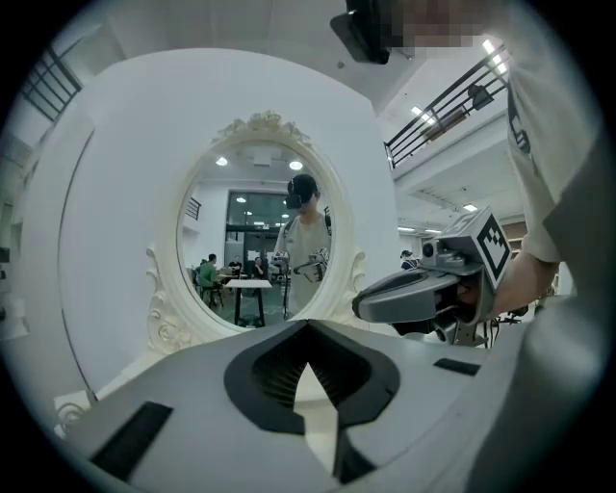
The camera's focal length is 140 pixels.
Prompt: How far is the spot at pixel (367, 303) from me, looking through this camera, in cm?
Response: 12.8 centimetres

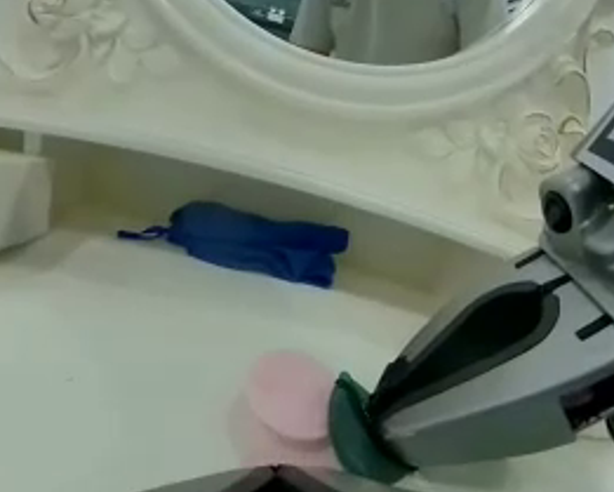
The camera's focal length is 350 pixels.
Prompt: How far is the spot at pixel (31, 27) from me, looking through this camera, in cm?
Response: 25.9 centimetres

